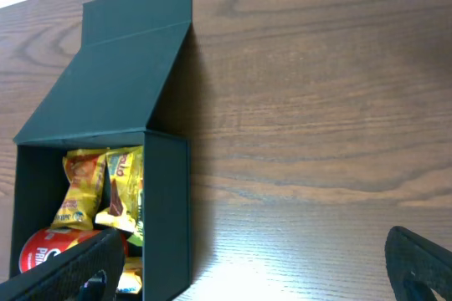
Suppose the small red can at <50, 242> moved straight down the image without any sideways drift. Would it end up in the left half of the frame?
yes
Counting pixel rows from the top of the image, which of the small red can at <50, 242> or the yellow Apollo packet at <84, 161> has the higher row index?
the small red can
To keep clear of the yellow Apollo packet at <84, 161>, which way should the gripper head, right or left, from the camera's view?
right
